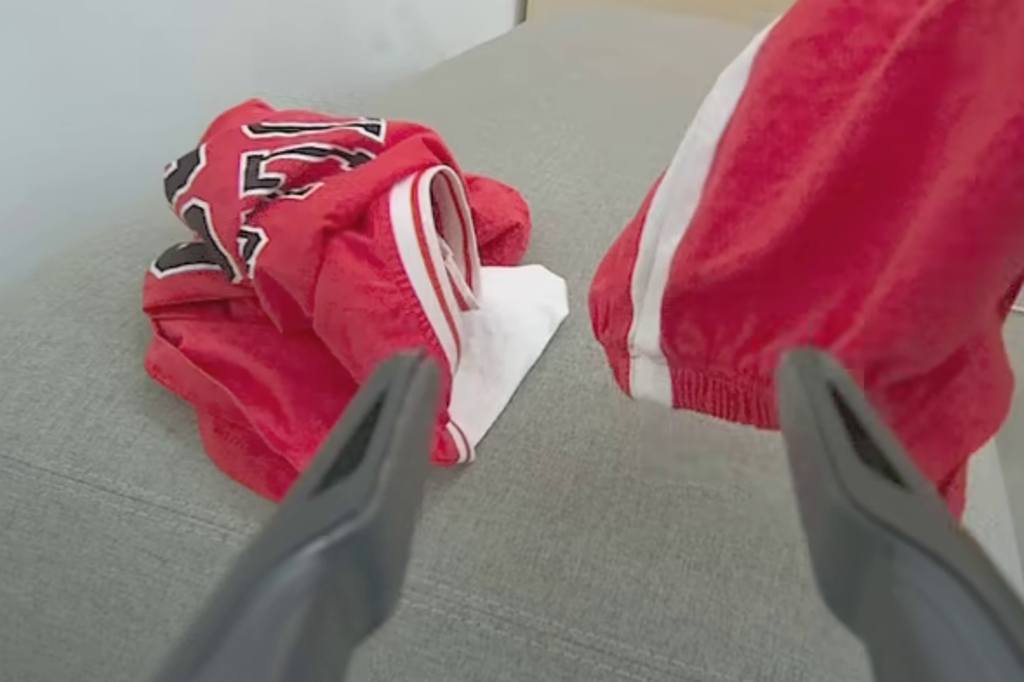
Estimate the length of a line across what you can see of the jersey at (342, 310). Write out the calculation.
True span ≈ 18.2 cm
Endpoints: (143, 282), (548, 339)
Apparent span = √((548 − 143)² + (339 − 282)²) = 409 px
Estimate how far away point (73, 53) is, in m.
0.688
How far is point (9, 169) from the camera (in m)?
0.661
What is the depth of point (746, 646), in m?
0.307
